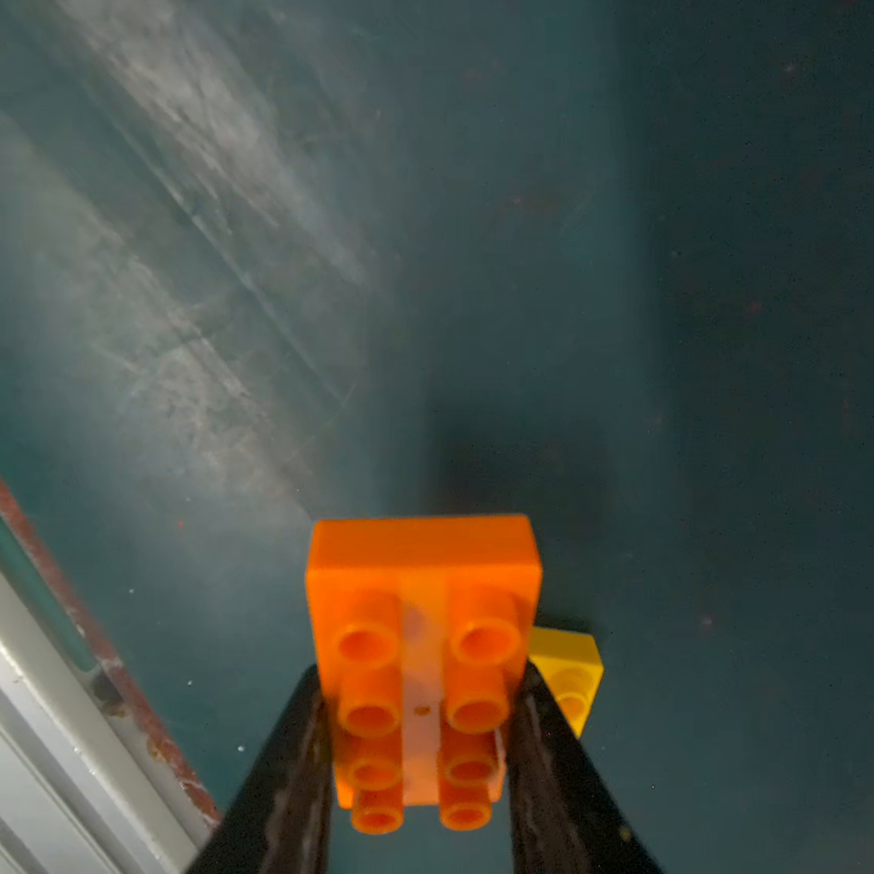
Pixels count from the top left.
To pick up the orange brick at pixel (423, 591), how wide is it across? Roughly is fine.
around 0.03 m
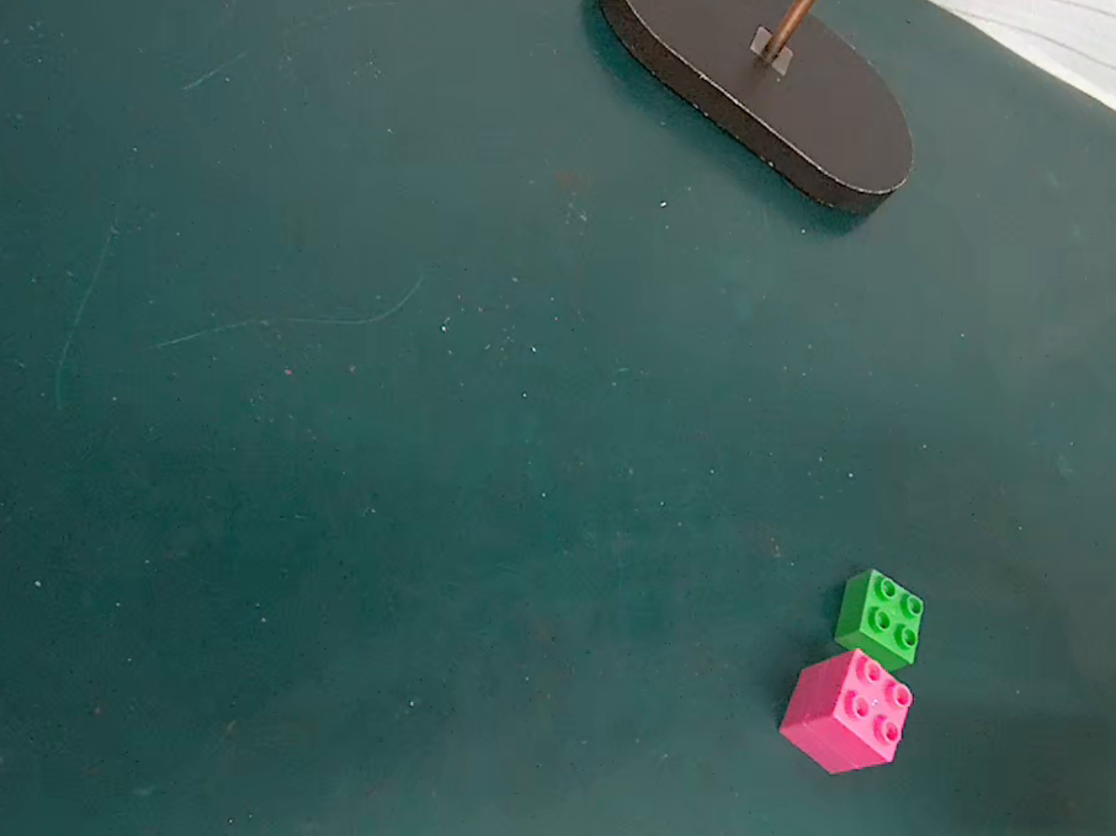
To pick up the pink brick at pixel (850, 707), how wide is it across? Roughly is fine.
around 0.04 m
